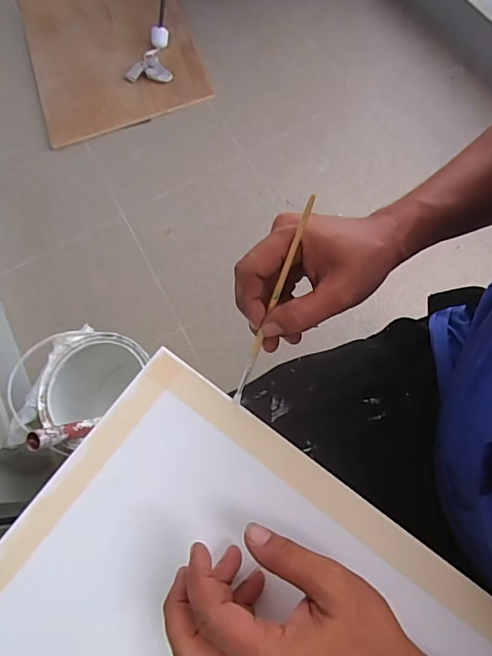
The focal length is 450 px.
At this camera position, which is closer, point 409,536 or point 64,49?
point 409,536

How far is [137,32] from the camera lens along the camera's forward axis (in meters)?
1.22

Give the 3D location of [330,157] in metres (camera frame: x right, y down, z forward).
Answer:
(0.189, -0.379, 0.969)

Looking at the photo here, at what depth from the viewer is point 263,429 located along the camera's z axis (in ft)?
1.21

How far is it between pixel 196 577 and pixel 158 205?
833mm

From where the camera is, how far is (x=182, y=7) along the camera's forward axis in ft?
3.70

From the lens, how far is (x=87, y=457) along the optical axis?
1.236 feet

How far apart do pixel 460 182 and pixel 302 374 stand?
216mm

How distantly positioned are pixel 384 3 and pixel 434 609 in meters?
1.26

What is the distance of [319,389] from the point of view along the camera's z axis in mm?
409

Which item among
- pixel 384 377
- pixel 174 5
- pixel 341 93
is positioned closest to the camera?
pixel 384 377

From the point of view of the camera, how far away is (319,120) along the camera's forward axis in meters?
1.01

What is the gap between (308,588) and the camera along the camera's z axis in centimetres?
28.4

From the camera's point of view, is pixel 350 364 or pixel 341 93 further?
pixel 341 93

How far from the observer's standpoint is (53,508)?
0.36 metres

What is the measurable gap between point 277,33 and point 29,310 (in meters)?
0.89

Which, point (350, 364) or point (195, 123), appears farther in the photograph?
point (195, 123)

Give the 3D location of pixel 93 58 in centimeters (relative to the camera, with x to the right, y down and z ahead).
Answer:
(-40.0, -71.8, 118.7)

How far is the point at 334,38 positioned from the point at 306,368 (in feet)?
3.23

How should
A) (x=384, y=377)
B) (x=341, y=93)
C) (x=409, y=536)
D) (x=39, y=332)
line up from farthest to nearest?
1. (x=341, y=93)
2. (x=39, y=332)
3. (x=384, y=377)
4. (x=409, y=536)

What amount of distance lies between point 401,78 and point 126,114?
25.99 inches

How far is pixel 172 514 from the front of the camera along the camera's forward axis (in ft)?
1.15

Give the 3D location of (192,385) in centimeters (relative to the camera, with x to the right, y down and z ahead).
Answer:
(-4.3, 4.5, 37.6)
